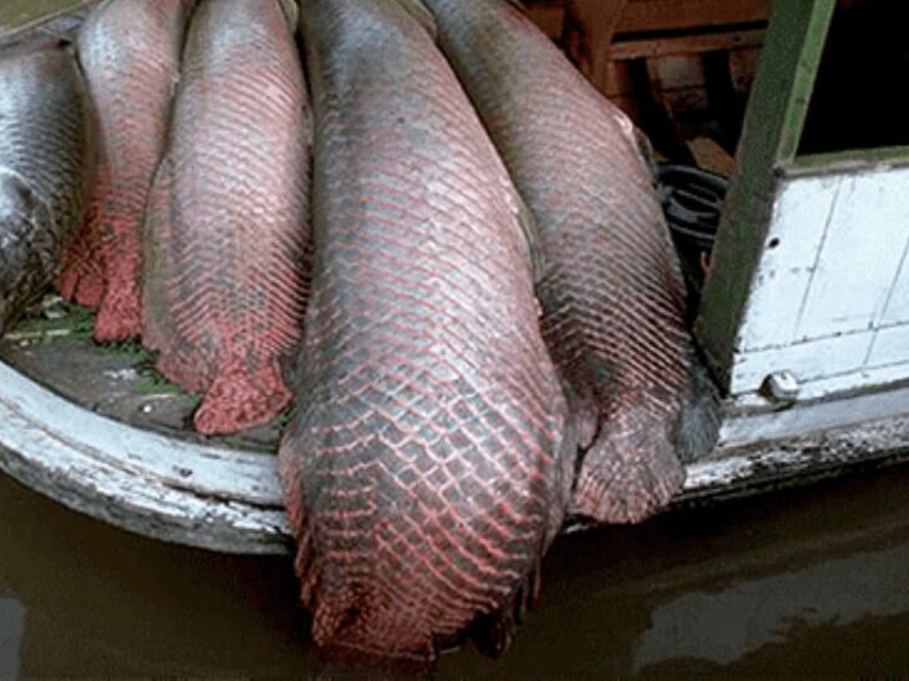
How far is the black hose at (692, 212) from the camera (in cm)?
405.5
